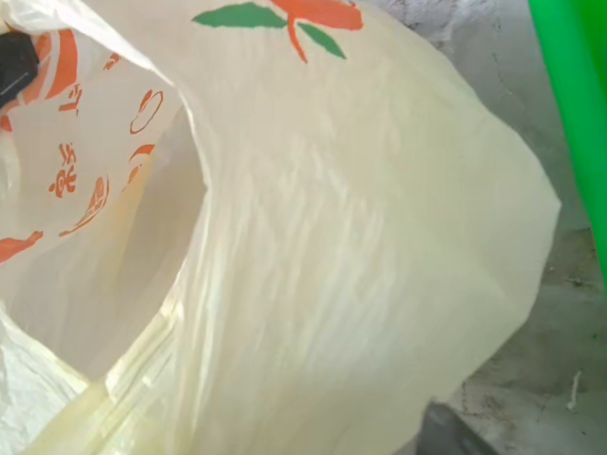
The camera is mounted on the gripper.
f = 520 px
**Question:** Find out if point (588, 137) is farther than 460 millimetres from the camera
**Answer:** No.

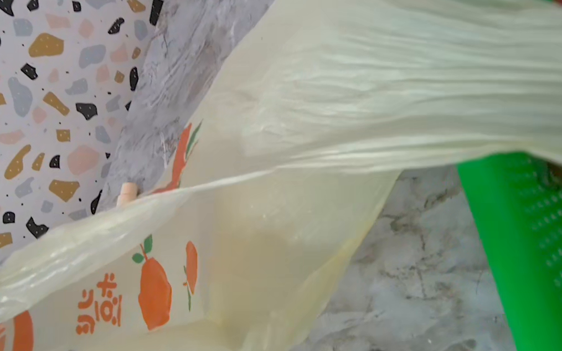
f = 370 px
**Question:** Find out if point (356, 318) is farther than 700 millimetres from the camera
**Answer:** No.

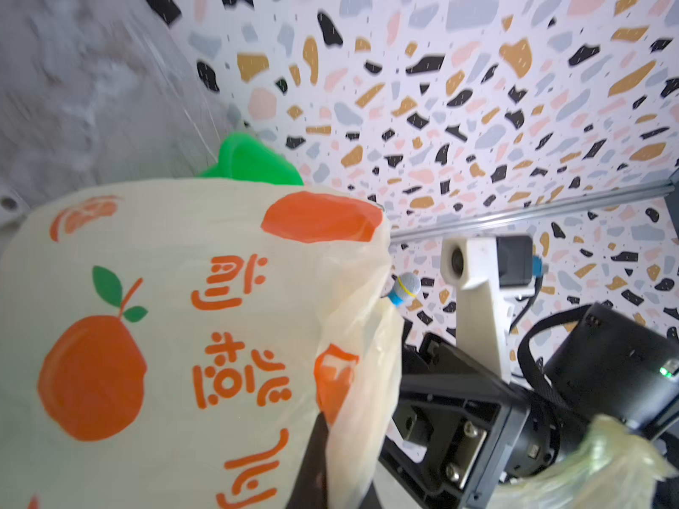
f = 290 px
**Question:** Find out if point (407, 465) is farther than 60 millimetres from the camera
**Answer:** Yes.

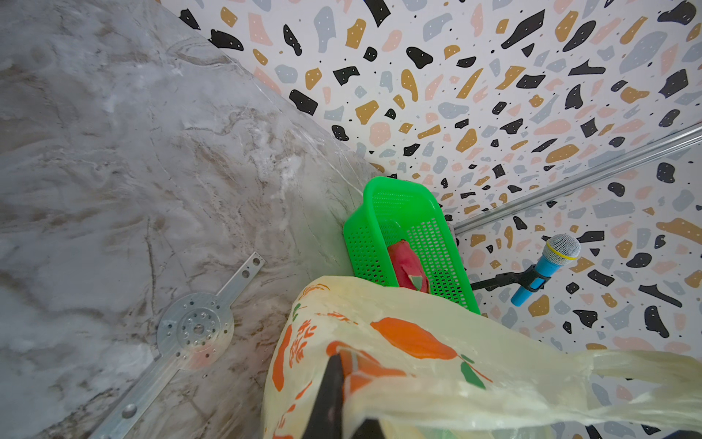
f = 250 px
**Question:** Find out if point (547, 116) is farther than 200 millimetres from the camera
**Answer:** Yes.

